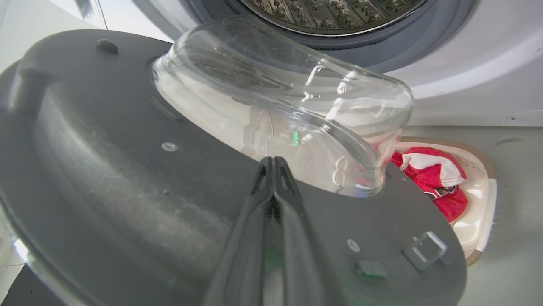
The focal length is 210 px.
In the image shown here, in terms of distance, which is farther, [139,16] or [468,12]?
[139,16]

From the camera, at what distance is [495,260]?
40.0 centimetres

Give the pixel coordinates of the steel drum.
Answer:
(334, 12)

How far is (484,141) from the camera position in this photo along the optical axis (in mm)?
452

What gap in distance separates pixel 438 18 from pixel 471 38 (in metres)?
0.054

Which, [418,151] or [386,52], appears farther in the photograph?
[418,151]

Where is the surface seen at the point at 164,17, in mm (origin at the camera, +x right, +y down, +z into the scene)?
(-170, -214, 331)

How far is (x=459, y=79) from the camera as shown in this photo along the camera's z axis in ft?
0.970

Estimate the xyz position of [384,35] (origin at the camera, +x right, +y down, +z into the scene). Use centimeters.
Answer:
(18.6, -18.6, 33.1)

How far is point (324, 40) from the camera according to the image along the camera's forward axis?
16.67 inches

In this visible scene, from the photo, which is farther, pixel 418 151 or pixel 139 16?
pixel 418 151

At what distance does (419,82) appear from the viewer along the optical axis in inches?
13.46

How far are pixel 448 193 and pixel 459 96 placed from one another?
253 millimetres

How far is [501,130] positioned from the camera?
43.0 centimetres

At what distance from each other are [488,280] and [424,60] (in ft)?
1.567

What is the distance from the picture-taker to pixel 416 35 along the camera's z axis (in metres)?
0.262

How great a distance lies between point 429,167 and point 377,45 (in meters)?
0.310

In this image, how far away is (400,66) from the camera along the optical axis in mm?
318
